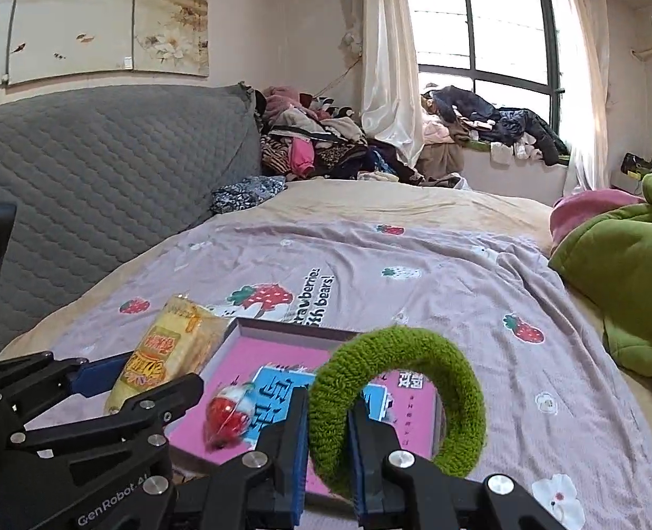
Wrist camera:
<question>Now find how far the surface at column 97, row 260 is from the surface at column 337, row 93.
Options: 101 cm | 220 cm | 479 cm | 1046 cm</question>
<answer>220 cm</answer>
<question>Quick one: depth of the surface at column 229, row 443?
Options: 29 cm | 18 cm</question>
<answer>29 cm</answer>
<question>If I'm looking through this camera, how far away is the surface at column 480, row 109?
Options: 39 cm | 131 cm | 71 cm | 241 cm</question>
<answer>241 cm</answer>
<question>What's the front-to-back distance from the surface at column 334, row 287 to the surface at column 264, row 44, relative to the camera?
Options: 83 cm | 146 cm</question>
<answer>146 cm</answer>
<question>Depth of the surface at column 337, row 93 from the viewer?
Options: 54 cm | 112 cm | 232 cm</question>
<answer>232 cm</answer>
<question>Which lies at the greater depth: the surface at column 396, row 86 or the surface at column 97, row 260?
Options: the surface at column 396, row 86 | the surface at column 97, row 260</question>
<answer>the surface at column 396, row 86</answer>
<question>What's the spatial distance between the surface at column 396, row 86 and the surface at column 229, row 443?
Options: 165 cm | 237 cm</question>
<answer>237 cm</answer>
